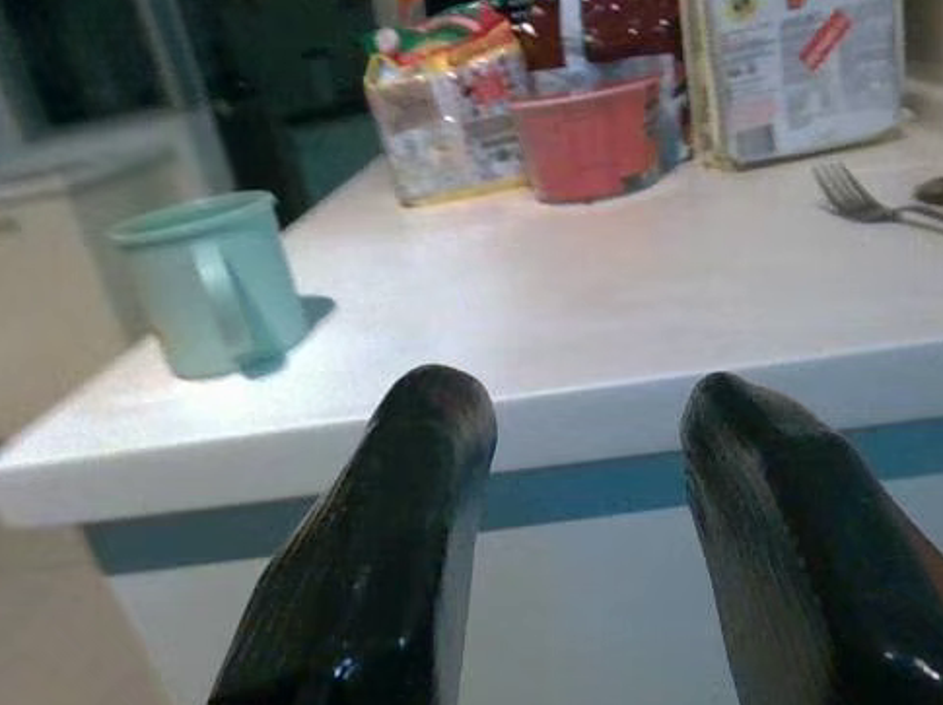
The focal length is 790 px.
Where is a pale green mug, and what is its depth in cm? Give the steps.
Pixel: (210, 267)
Edge pixels: (145, 306), (287, 267)
Size in pixels = √((287 - 145)² + (306 - 267)²) = 147 px
True size ≈ 7.4 cm
Distance = focal length · true size / size in pixels = 790 · 7.4 / 147 = 39.8 cm
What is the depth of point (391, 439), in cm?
7.8
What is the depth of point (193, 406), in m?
0.38
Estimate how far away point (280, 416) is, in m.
0.35
